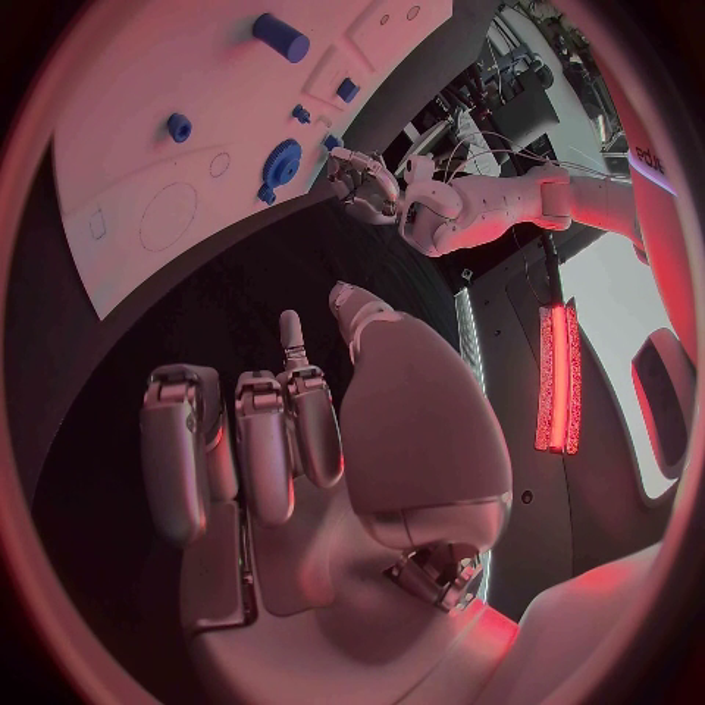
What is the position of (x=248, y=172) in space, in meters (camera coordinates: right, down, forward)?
(-0.114, -0.168, 0.177)

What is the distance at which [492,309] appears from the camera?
1.865 metres

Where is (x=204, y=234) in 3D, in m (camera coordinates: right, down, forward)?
(-0.172, -0.115, 0.187)

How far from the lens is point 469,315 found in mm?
2168

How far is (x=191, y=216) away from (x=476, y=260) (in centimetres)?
301.8

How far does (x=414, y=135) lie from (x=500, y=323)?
1.621 meters

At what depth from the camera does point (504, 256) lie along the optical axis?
2057 mm

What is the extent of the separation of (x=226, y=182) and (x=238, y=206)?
0.053 m

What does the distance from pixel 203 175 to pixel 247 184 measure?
0.077 meters

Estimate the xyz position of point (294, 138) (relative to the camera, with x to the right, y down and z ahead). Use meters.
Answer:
(-0.068, -0.221, 0.193)

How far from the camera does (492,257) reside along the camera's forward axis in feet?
7.069

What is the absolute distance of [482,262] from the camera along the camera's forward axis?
7.355 ft

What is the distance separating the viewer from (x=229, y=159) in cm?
13.8

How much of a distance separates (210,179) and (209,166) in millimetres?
15

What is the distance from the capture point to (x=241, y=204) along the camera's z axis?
0.212 meters

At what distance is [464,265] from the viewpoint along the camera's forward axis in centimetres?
236.0

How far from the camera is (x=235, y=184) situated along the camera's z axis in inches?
6.86

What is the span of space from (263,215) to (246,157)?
0.509 ft
